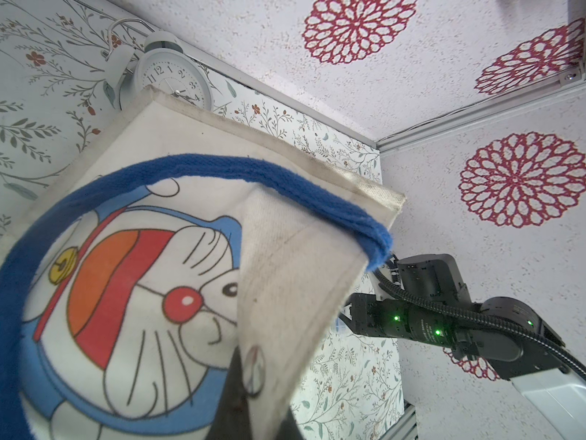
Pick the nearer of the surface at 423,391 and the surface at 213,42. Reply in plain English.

The surface at 213,42, I think.

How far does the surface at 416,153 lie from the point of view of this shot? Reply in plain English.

The depth is 815 mm.

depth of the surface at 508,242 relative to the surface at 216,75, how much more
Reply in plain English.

The surface at 508,242 is farther by 281 mm.

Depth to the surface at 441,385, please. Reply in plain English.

Around 743 mm.

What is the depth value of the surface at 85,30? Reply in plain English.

Around 264 mm.

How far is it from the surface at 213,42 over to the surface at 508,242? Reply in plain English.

About 774 mm.

